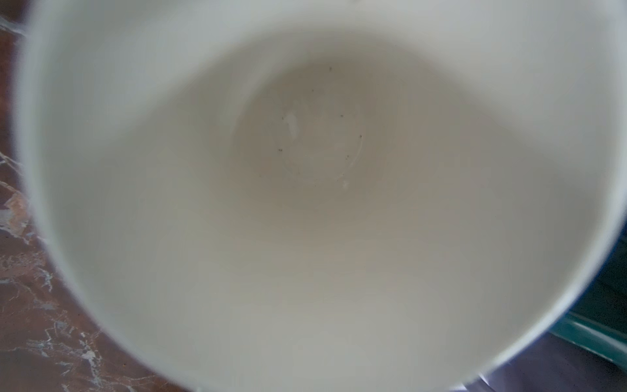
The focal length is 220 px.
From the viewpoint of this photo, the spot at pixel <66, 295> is 6.8in away.
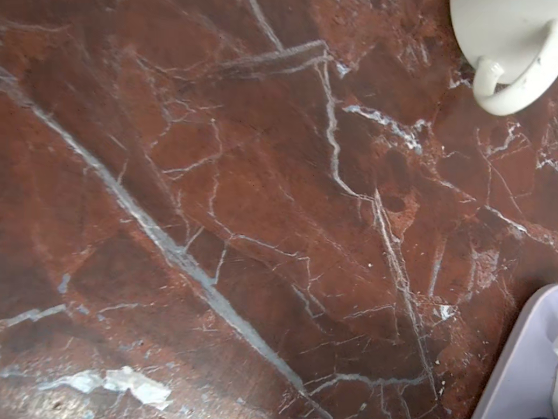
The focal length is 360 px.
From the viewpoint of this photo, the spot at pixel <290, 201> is 8.0in away.
